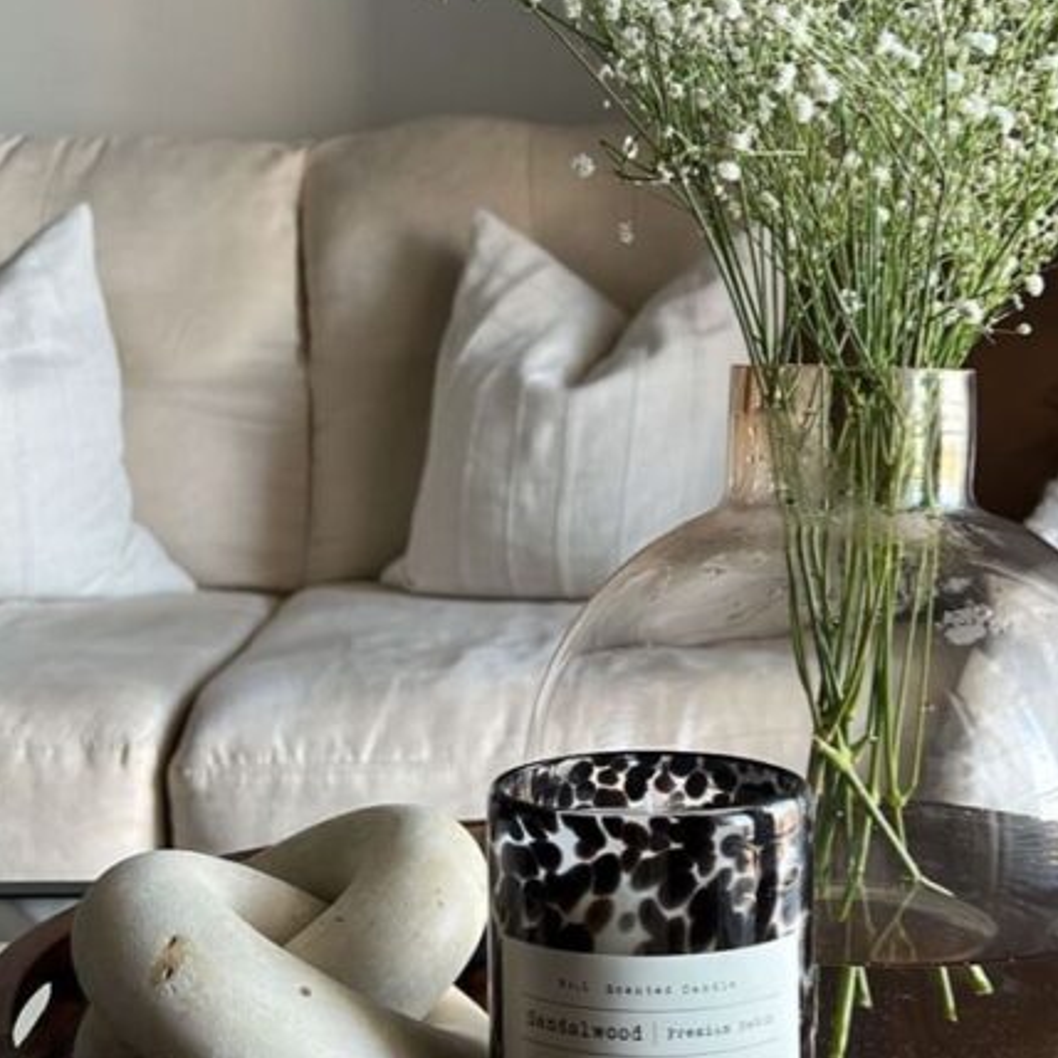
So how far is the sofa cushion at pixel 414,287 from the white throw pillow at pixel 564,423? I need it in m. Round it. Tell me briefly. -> Roughly 0.3 m in a straight line.
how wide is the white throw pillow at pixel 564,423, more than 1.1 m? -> no
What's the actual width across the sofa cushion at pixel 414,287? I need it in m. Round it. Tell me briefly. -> It's about 0.6 m across.
